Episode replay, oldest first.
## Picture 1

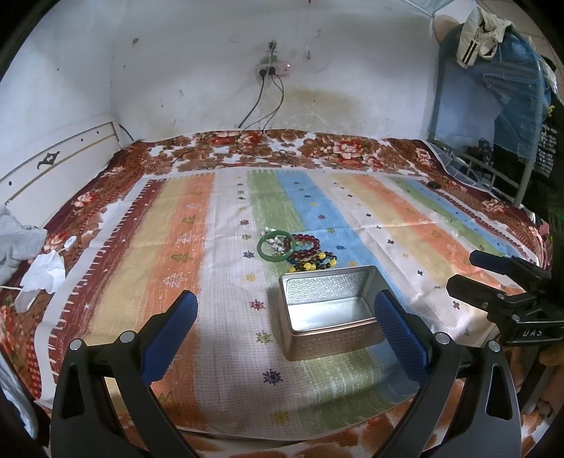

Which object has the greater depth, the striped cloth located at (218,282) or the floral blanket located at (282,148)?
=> floral blanket
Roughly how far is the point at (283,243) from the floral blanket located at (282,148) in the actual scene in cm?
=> 74.6
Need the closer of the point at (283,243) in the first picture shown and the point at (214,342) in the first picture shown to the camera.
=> point at (214,342) in the first picture shown
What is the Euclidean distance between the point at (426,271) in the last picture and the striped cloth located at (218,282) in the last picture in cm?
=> 41.0
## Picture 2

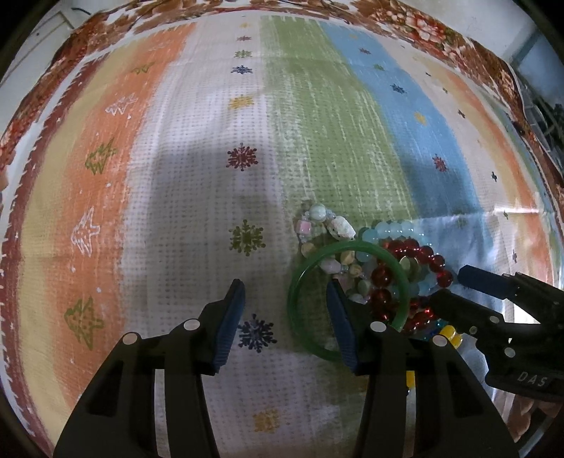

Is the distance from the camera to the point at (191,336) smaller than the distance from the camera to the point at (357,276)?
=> Yep.
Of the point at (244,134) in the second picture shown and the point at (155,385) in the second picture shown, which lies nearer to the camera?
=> point at (155,385) in the second picture shown
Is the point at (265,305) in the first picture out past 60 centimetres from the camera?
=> Nope.
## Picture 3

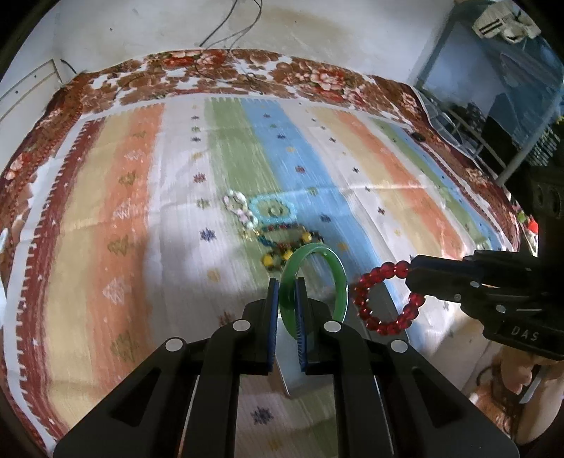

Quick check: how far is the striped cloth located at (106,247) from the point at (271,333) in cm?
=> 28.5
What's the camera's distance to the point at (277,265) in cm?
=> 28.3
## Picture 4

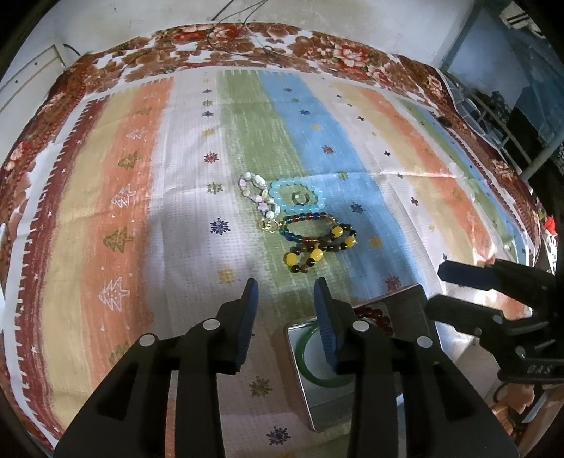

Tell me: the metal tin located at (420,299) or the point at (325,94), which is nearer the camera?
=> metal tin located at (420,299)
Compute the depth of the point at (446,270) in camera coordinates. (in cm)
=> 14.0
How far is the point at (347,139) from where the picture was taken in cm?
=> 37.4
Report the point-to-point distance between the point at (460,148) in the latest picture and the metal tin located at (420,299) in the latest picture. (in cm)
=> 76.2
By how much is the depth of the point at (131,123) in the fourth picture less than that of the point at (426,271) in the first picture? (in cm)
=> 9.0
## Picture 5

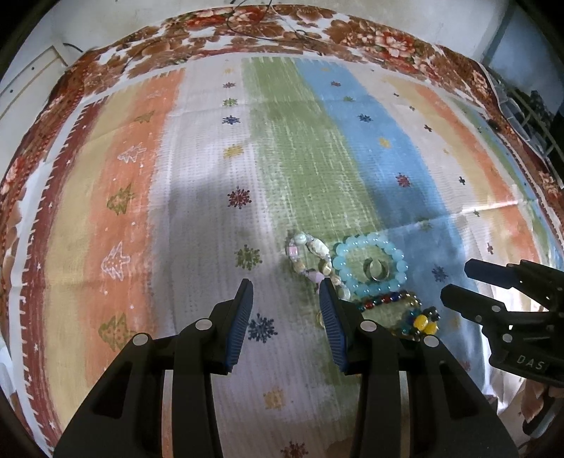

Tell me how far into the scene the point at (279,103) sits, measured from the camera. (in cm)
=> 26.9
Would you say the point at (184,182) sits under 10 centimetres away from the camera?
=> Nope.
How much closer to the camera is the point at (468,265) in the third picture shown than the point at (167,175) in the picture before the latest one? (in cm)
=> 14.5
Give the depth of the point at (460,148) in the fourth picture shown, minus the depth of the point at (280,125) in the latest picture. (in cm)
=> 32.8
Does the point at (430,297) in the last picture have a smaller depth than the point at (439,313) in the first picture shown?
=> Yep.
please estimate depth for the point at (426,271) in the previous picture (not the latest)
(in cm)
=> 26.6
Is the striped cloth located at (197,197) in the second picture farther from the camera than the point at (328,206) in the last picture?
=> Nope.
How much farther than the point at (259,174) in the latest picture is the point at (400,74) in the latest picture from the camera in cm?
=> 20.9
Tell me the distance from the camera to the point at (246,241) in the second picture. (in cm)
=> 12.8
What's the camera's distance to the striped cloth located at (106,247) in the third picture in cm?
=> 22.4
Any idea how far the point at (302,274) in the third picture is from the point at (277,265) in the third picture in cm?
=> 3.7
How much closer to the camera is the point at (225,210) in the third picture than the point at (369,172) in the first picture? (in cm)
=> 60.8
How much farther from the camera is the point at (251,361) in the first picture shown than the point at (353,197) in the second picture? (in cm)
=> 8.0
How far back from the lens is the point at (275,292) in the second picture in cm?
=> 12.2
